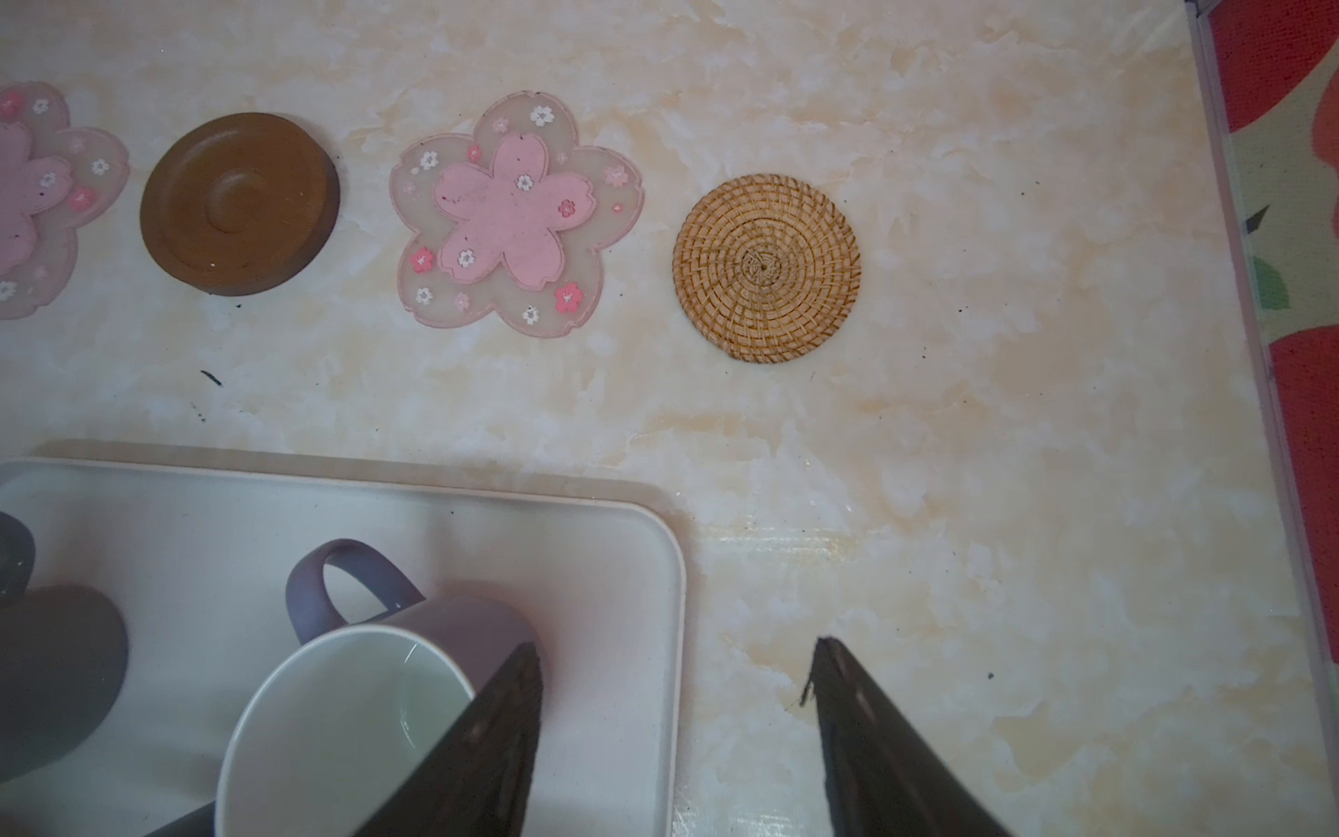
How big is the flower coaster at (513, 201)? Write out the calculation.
True span: about 14.9 cm
Edge pixels: (392, 201), (634, 223)
Span in the image = sqrt((634 - 392)^2 + (223 - 201)^2) = 243 px
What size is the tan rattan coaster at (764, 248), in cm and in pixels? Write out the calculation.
True span: about 10.7 cm
Edge pixels: (692, 211), (841, 323)
Span in the image = sqrt((841 - 692)^2 + (323 - 211)^2) = 186 px
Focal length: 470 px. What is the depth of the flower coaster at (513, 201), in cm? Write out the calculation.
Depth = focal length * true span / span in the image = 470 * 14.9 / 243 = 28.8 cm
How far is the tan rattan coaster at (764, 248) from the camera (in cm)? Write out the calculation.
Depth = focal length * true span / span in the image = 470 * 10.7 / 186 = 27.0 cm
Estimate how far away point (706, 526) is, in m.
0.247
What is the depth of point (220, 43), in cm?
31.3
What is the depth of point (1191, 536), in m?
0.245
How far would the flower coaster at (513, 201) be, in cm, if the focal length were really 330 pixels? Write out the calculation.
Depth = focal length * true span / span in the image = 330 * 14.9 / 243 = 20.2 cm
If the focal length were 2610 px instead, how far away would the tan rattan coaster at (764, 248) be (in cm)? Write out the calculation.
Depth = focal length * true span / span in the image = 2610 * 10.7 / 186 = 150.1 cm
